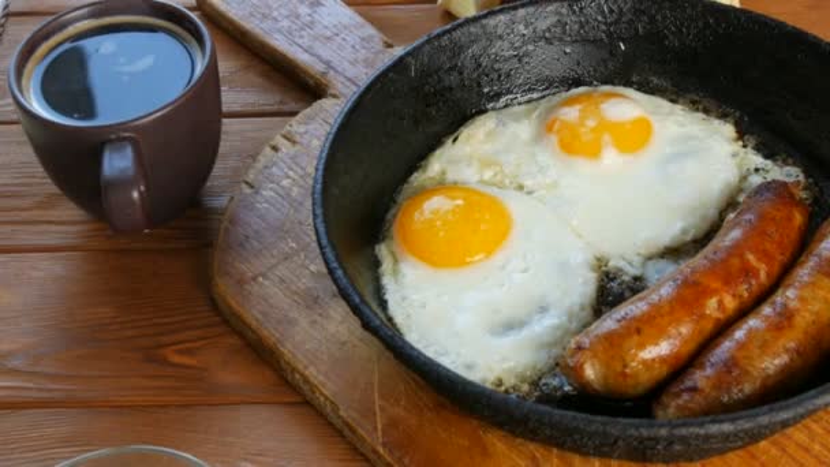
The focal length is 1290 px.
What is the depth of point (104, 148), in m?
0.489
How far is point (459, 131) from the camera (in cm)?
54.9
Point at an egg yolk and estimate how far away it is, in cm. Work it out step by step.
Pixel: (452, 225)
Edge pixels: (393, 230), (512, 221)
Apparent size = √((512 - 393)² + (230 - 221)²) = 119 px
True size ≈ 4.6 cm
Distance from the camera = focal length × true size / apparent size = 1290 × 4.6 / 119 = 49.9 cm
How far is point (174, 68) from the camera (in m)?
0.519
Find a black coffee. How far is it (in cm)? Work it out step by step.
Pixel: (112, 70)
Edge pixels: (27, 88), (199, 52)
Apparent size = √((199 - 27)² + (88 - 52)²) = 176 px
True size ≈ 7.0 cm
Distance from the camera = focal length × true size / apparent size = 1290 × 7.0 / 176 = 51.3 cm
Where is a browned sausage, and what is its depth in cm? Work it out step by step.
Pixel: (690, 299)
Edge pixels: (583, 389), (804, 204)
Apparent size = √((804 - 583)² + (389 - 204)²) = 288 px
True size ≈ 10.1 cm
Distance from the camera = focal length × true size / apparent size = 1290 × 10.1 / 288 = 45.2 cm
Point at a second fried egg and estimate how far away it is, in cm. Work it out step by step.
Pixel: (602, 165)
Edge pixels: (441, 146), (739, 185)
Apparent size = √((739 - 441)² + (185 - 146)²) = 301 px
True size ≈ 12.3 cm
Distance from the camera = focal length × true size / apparent size = 1290 × 12.3 / 301 = 52.7 cm
